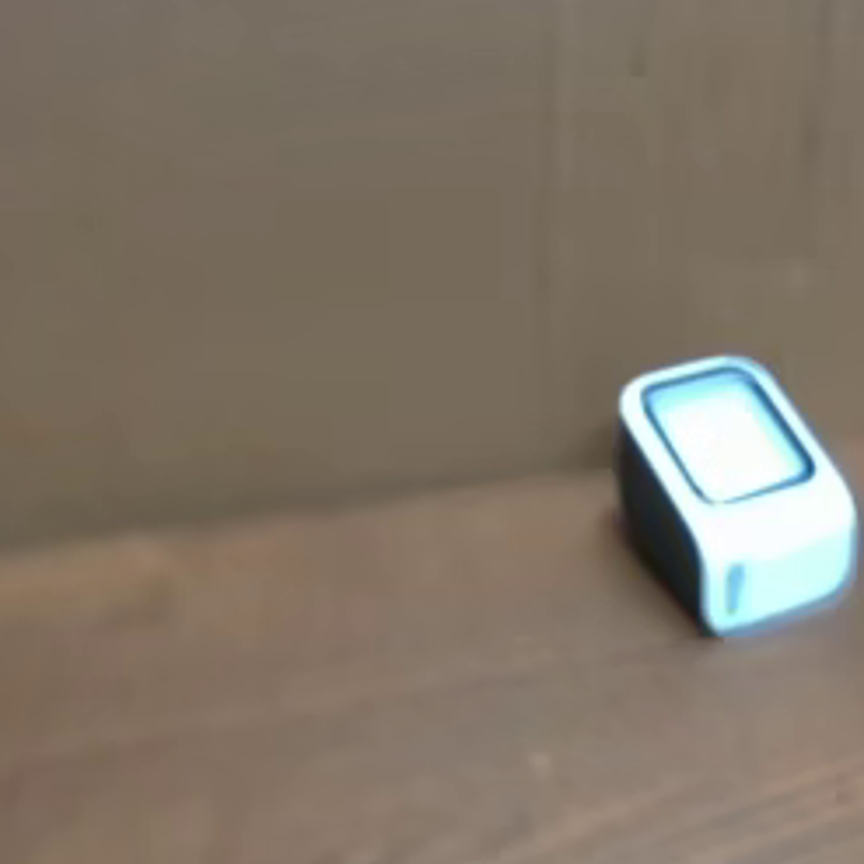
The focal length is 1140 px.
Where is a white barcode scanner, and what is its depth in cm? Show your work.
Position in the image: (729, 484)
Edge pixels: (648, 375), (805, 611)
Size in the image = sqrt((805 - 648)**2 + (611 - 375)**2) = 283 px
Actual size ~ 14.5 cm
Distance = focal length * actual size / size in the image = 1140 * 14.5 / 283 = 58.4 cm
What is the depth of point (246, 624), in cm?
58.8
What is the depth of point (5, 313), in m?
0.566
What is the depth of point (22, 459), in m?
0.616
